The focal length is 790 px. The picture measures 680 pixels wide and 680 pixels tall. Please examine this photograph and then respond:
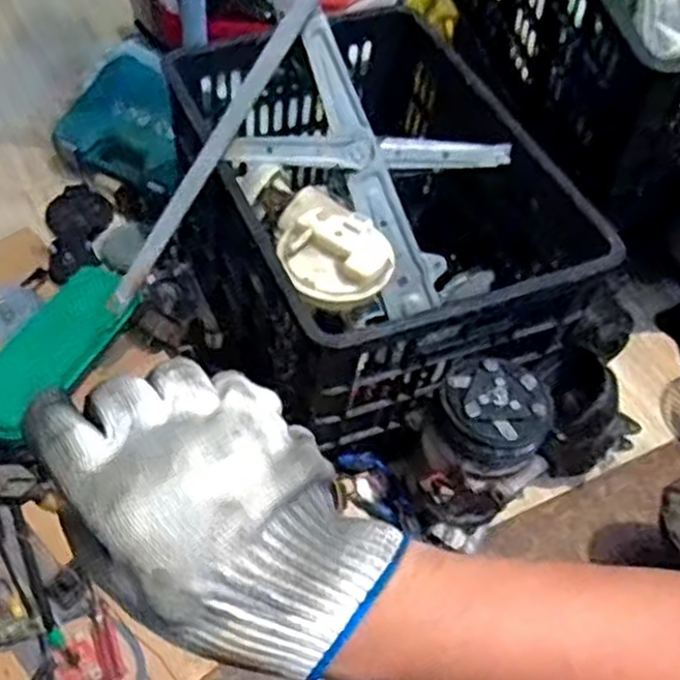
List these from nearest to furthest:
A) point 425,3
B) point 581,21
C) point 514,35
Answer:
point 581,21
point 514,35
point 425,3

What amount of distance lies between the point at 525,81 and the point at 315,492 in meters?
0.933

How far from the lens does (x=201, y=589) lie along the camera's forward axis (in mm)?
268

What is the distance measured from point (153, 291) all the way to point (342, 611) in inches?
34.35

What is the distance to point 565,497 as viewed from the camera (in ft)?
3.368

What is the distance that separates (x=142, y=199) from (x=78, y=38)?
480 mm

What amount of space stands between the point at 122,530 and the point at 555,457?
2.479 ft

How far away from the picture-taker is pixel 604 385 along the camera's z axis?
0.935 m

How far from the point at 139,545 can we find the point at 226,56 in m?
0.891

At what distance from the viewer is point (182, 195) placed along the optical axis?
2.852 ft

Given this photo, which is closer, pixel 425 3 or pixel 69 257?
pixel 69 257

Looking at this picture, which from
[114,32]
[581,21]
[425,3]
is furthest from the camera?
[114,32]

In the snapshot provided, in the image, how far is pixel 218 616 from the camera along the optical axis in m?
0.271

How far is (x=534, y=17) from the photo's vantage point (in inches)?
40.89

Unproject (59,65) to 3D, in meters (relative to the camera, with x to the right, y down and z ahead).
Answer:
(-0.515, -0.498, 1.467)

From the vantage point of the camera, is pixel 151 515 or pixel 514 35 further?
pixel 514 35

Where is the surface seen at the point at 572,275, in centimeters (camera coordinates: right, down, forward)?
(23.6, -6.2, 87.5)

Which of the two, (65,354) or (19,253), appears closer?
(65,354)

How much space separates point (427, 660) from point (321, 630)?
4.2 centimetres

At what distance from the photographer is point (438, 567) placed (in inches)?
11.70

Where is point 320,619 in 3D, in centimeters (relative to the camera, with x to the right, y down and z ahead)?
(-0.7, 10.0, 27.6)

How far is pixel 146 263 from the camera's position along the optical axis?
89.5cm

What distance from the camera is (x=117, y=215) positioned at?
120.9 centimetres
